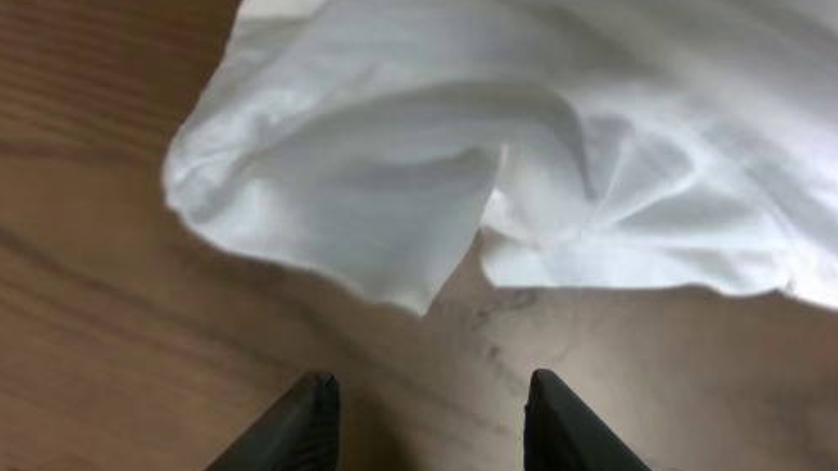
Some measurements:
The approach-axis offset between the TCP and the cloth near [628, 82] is 3.9 in.
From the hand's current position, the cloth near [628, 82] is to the right.
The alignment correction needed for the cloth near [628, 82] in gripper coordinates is 2.5 in to the right and 1.2 in up.
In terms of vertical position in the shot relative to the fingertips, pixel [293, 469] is further down.
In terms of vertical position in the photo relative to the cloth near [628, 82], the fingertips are further down.
